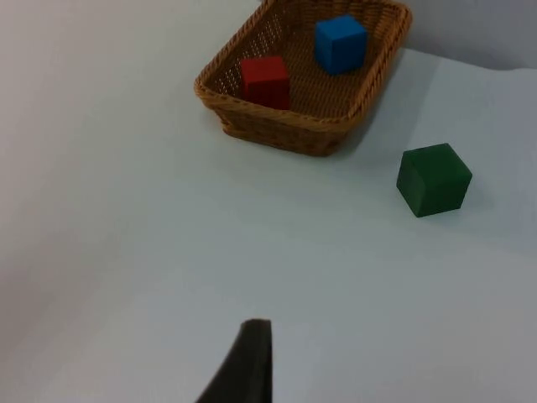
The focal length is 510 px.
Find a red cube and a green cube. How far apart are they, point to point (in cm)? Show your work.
Red cube: pixel (265, 75), depth ≈ 58.4 cm
Green cube: pixel (433, 180), depth ≈ 48.7 cm
Gap in the image plane ≈ 20.3 cm
Depth gap = 58.4 - 48.7 = 9.7 cm
Straight-line distance = sqrt(gap in the image plane^2 + depth gap^2) = sqrt(20.3^2 + 9.7^2) = 22.5 cm
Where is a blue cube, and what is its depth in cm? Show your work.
Position in the image: (340, 35)
Edges: (334, 18), (347, 70)
Size in pixels = sqrt((347 - 334)^2 + (70 - 18)^2) = 54 px
Real size ≈ 6.7 cm
Depth = focal length * real size / size in pixels = 510 * 6.7 / 54 = 63.3 cm
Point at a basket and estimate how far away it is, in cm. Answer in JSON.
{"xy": [329, 104], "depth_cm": 63.1}
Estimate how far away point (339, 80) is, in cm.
66.5
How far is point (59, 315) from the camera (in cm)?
45.2
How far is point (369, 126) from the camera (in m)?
0.621
